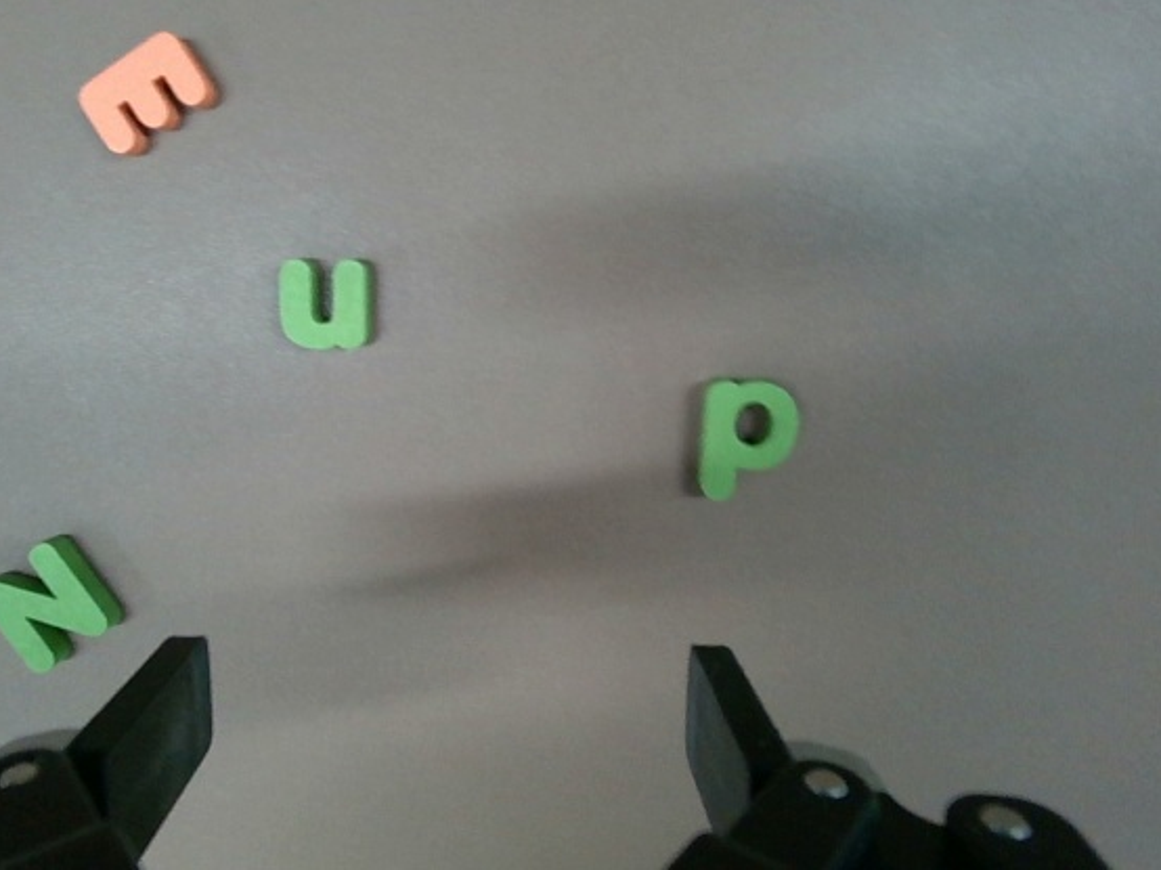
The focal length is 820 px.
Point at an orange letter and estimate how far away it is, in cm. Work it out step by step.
Pixel: (128, 95)
Opposite edges: (97, 129), (198, 60)
Apparent size = sqrt((198 - 97)^2 + (129 - 60)^2) = 122 px
Real size: about 3.3 cm
Distance = focal length * real size / apparent size = 820 * 3.3 / 122 = 22.2 cm
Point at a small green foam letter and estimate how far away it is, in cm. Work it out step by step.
Pixel: (36, 613)
Opposite edges: (4, 635), (95, 572)
Apparent size = sqrt((95 - 4)^2 + (635 - 572)^2) = 111 px
Real size: about 3.2 cm
Distance = focal length * real size / apparent size = 820 * 3.2 / 111 = 23.6 cm
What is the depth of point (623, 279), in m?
0.220
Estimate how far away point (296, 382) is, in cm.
22.8
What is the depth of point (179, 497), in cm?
23.4
